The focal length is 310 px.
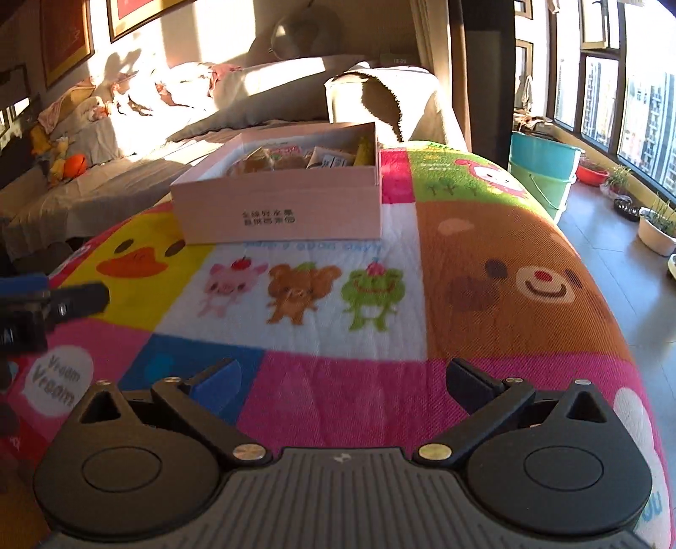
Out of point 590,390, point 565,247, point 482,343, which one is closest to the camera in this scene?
point 590,390

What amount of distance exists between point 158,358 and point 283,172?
0.17 metres

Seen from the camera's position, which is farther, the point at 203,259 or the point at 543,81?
the point at 543,81

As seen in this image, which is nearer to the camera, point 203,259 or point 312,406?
point 312,406

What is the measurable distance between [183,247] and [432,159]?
1.147 feet

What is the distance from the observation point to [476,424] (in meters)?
0.07

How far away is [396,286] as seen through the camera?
0.22m

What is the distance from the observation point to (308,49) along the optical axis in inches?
42.28

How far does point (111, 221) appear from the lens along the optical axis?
0.88 m

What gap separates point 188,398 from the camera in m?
0.07

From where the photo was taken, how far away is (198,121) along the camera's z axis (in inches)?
47.58

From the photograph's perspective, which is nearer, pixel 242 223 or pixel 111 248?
pixel 242 223

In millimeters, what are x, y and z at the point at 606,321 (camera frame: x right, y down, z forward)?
(199, 27, 175)

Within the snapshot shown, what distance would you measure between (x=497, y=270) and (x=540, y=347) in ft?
0.25

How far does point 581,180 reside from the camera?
1769mm

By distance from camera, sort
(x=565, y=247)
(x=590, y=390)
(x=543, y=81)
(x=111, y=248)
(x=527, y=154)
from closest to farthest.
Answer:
(x=590, y=390) → (x=565, y=247) → (x=111, y=248) → (x=527, y=154) → (x=543, y=81)

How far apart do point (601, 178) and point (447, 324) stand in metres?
2.48

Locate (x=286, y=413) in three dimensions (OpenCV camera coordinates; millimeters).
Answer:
(-29, 67, 154)

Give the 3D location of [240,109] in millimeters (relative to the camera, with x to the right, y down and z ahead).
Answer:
(-441, -762, 1165)

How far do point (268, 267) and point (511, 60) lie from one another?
124.2 centimetres

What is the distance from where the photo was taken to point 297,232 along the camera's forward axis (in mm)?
278

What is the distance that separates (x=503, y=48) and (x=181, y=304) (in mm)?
1295

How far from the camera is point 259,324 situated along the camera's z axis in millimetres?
205
